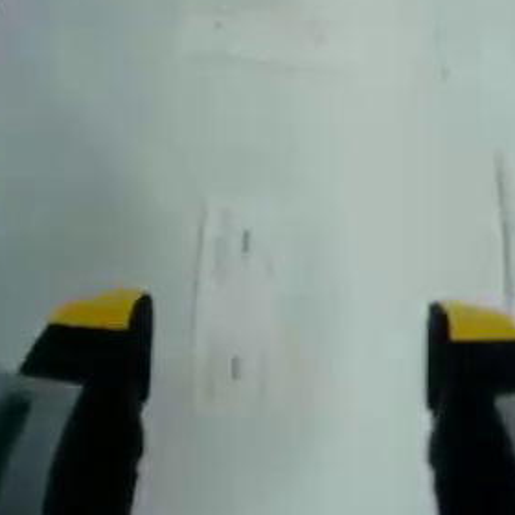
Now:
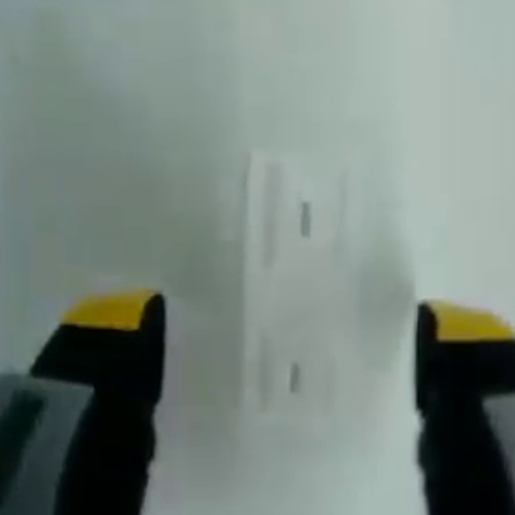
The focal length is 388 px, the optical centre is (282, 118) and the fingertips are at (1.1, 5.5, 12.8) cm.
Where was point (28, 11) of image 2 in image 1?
[40, 66]
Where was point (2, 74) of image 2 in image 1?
[11, 114]
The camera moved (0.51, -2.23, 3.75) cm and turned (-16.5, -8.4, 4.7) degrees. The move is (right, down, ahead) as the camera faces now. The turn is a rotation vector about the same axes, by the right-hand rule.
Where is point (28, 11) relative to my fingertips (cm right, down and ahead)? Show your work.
In image 1: (40, 66)
Lens distortion: significant, but it mostly cancels in the depth
With the camera's turn undone = (40, 66) rotated by (16.5, 8.4, -4.7) degrees = (91, -28)
Shift in x = 91 - 28 = 63 px
Pixels from centre = 91 - 282 = -191 px
Depth = (focal length * move right - pixels from centre * move ahead) / shift = (388 * 0.51 - (-191) * 3.75) / 63 = (197.88 - (-716.25)) / 63 = 914.13 / 63 = 14.5 cm
Right of the camera ~ -11.7 cm
Down from the camera ~ -4.9 cm
Offset = (right, down, depth) - fingertips = (-11.7, -4.9, 14.5) - (1.1, 5.5, 12.8) = (-12.8, -10.4, 1.7) cm
Would the fingertips close on that exact spot? no
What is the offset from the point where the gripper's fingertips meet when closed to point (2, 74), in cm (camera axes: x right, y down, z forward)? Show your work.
In image 1: (11, 114)
Lens distortion: significant, but it mostly cancels in the depth
With the camera's turn undone = (11, 114) rotated by (16.5, 8.4, -4.7) degrees = (77, 23)
Shift in x = 77 - 2 = 75 px
Pixels from centre = 77 - 282 = -205 px
Depth = (focal length * move right - pixels from centre * move ahead) / shift = (388 * 0.51 - (-205) * 3.75) / 75 = (197.88 - (-768.75)) / 75 = 966.63 / 75 = 12.9 cm
Right of the camera ~ -11.6 cm
Down from the camera ~ -1.8 cm
Offset = (right, down, depth) - fingertips = (-11.6, -1.8, 12.9) - (1.1, 5.5, 12.8) = (-12.7, -7.3, 0.1) cm
Would the fingertips close on that exact spot? no
